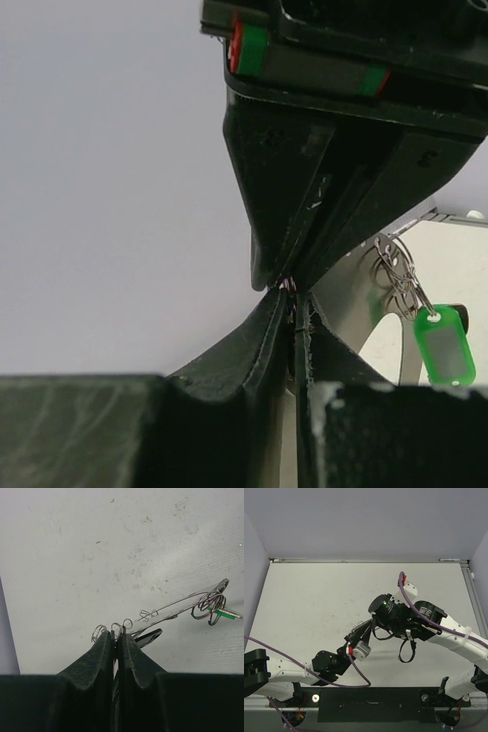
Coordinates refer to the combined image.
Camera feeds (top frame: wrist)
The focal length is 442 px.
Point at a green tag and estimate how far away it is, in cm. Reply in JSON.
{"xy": [444, 346], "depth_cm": 19.5}
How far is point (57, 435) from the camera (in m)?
0.031
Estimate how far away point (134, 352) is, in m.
0.699
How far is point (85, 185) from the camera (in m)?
0.621
